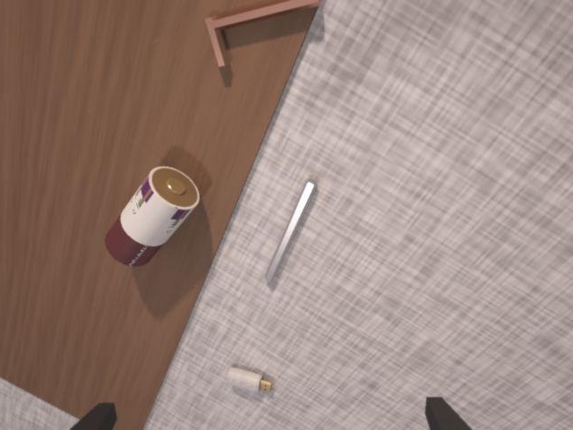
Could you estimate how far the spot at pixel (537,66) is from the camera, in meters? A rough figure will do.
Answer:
about 0.16 m
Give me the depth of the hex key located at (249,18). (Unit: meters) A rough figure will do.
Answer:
about 0.18 m
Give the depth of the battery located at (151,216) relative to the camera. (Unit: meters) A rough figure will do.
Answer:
about 0.21 m
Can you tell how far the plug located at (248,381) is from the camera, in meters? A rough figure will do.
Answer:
about 0.28 m
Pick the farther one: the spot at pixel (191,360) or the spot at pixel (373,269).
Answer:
the spot at pixel (191,360)
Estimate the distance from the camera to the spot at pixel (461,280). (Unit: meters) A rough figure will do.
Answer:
about 0.21 m
